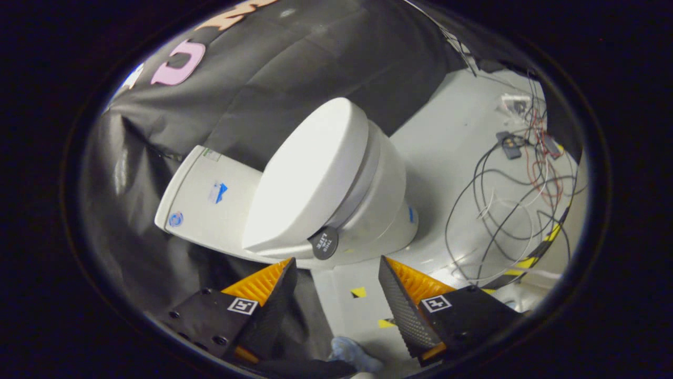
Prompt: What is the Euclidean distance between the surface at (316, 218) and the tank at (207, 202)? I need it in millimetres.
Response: Around 432 millimetres, point to point.

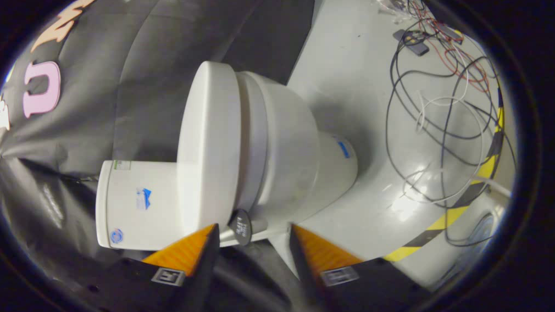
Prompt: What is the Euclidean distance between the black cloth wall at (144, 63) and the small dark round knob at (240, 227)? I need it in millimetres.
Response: Around 682 millimetres, point to point.

